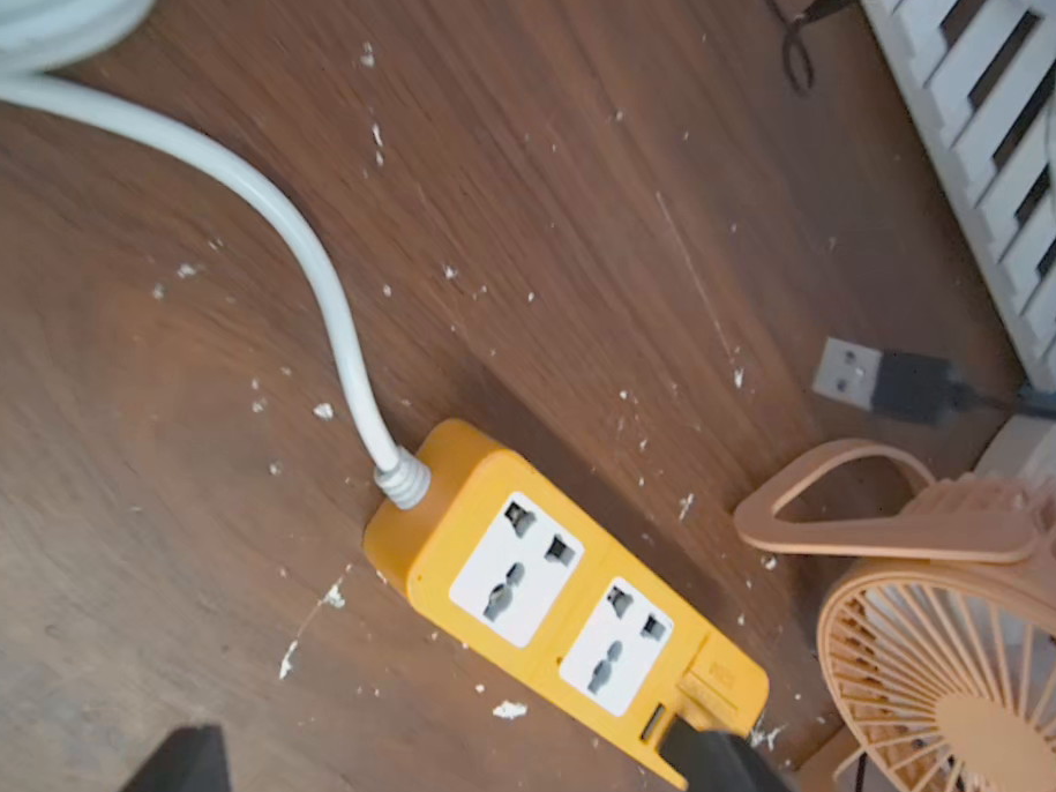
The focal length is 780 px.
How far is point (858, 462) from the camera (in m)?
0.32
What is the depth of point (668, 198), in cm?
27.2
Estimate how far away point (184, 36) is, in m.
0.19
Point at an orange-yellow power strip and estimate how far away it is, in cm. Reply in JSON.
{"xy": [492, 555], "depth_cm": 21.8}
